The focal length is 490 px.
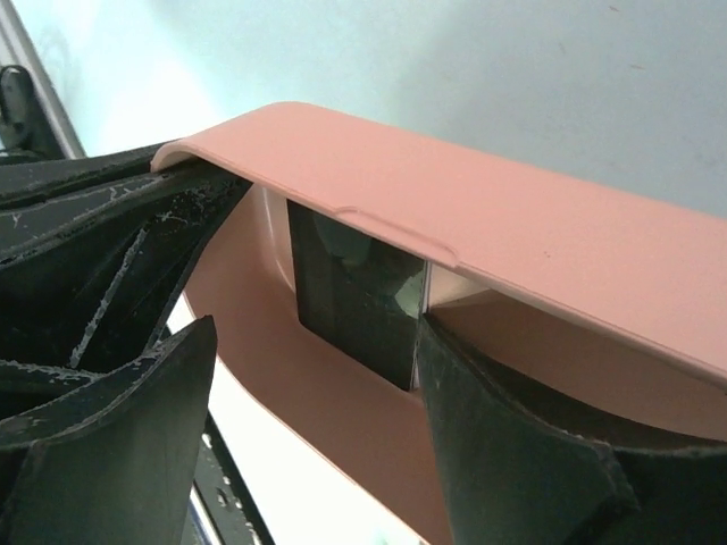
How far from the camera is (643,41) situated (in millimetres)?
155

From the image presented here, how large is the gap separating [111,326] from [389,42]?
0.151 metres

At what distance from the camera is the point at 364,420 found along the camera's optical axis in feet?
0.553

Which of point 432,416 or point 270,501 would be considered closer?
point 432,416

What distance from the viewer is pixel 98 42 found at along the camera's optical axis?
31.2 cm

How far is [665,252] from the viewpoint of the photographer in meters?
0.091

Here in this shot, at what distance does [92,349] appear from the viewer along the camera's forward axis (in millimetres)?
142

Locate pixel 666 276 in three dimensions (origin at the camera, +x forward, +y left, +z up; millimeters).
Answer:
(86, -51, -1)

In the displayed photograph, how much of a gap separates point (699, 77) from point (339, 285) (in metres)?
0.122

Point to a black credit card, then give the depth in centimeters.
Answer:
(358, 290), 15.7 centimeters

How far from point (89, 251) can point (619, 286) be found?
12.7cm

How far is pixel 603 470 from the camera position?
0.182 ft

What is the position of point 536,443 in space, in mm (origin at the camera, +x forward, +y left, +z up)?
(72, -25, -24)

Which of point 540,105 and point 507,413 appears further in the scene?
point 540,105

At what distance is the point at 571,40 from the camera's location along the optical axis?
0.541 feet

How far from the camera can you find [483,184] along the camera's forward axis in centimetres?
10.9
